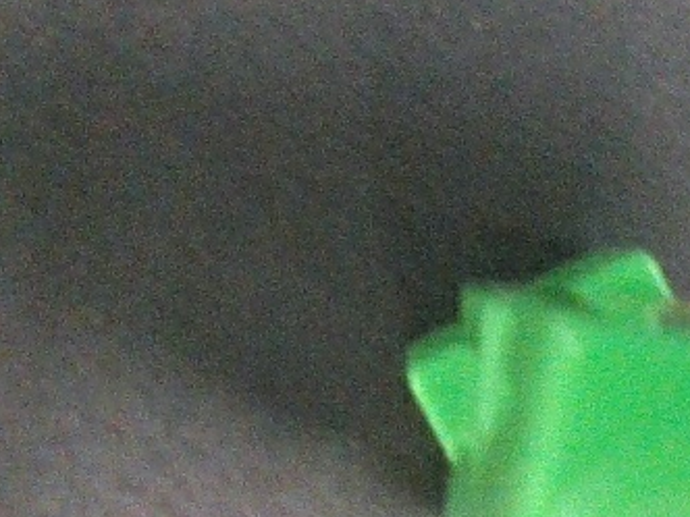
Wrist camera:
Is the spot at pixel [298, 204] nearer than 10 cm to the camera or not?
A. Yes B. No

B. No

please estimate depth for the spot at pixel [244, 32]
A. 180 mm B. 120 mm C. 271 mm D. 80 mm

A. 180 mm

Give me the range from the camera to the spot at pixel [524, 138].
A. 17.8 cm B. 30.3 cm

A. 17.8 cm

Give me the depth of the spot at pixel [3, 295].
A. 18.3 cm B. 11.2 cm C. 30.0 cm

A. 18.3 cm

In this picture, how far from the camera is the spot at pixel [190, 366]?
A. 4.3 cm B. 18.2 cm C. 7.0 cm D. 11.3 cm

B. 18.2 cm

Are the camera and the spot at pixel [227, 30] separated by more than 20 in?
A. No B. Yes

A. No

